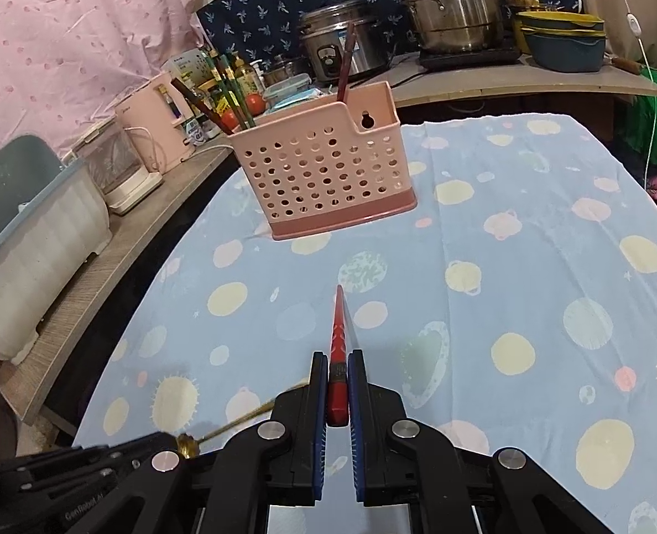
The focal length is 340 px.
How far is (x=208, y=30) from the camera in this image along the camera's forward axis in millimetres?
1153

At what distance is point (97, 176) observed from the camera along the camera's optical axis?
0.762 metres

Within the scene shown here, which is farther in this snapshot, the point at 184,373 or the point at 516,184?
the point at 516,184

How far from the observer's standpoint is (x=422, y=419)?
21.4 cm

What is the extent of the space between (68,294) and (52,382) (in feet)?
0.684

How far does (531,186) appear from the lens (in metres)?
0.353

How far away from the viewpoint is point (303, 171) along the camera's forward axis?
372 mm

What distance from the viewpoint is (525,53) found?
759mm

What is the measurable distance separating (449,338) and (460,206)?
0.584 feet

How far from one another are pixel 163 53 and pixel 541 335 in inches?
56.43

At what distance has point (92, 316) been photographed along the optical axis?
424 millimetres

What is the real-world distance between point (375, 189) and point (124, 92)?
0.972 meters

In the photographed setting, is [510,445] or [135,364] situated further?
[135,364]

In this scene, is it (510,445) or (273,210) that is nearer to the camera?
(510,445)

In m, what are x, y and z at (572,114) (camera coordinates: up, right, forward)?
(0.388, 0.603, 0.633)

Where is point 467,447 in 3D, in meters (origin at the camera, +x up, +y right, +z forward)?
(-0.117, 0.090, 0.187)

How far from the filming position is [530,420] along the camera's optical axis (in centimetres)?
18.2

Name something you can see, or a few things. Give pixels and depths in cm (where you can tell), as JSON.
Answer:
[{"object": "pink perforated plastic caddy", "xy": [321, 167], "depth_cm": 36.8}, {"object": "slim red chopstick", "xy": [338, 327]}]
